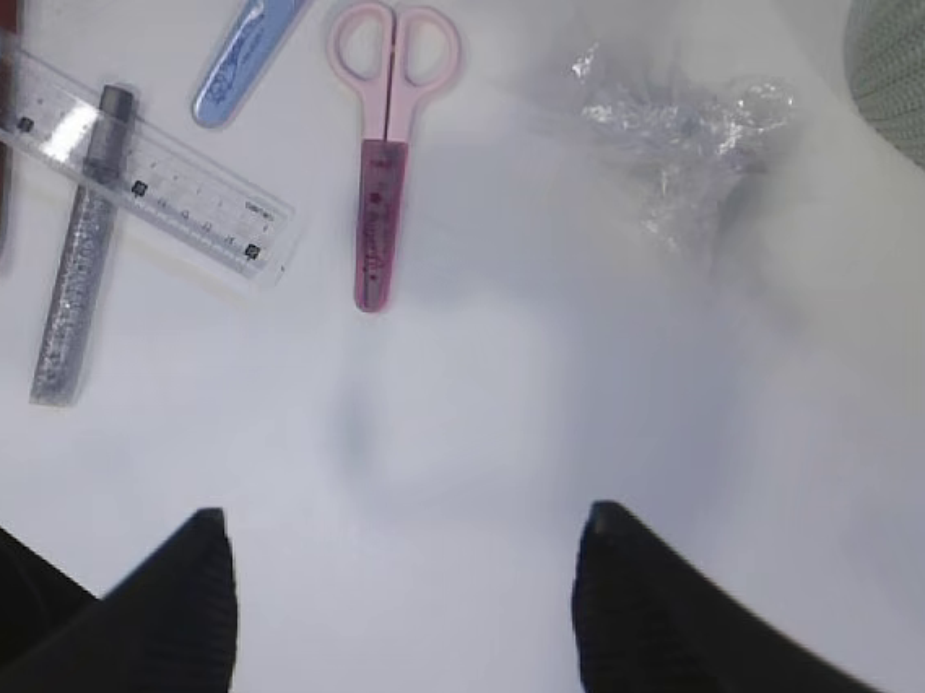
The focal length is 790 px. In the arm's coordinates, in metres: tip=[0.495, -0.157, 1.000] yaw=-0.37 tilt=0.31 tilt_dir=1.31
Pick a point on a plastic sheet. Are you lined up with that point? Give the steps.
Plastic sheet: pixel (690, 124)
Going straight down, the gripper lands at: (408, 361)
Gap right in the picture ≈ 0.113 m
Gap up in the picture ≈ 0.095 m
Picture right, in the arm's axes = (cos(yaw), sin(yaw)) = (cos(-0.37), sin(-0.37)) = (0.932, -0.362)
Picture up, in the arm's axes = (-sin(yaw), cos(yaw)) = (0.362, 0.932)
Move = gap right · picture right + gap up · picture up = 0.113 · (0.932, -0.362) + 0.095 · (0.362, 0.932) = (0.140, 0.048) m
Target = tip + move = (0.495, -0.157) + (0.140, 0.048) = (0.635, -0.109) m
Length of the move = √(0.140² + 0.048²) = 0.148 m
Lined up (within 0.02 m)? 0.148 ≥ 0.02, so no
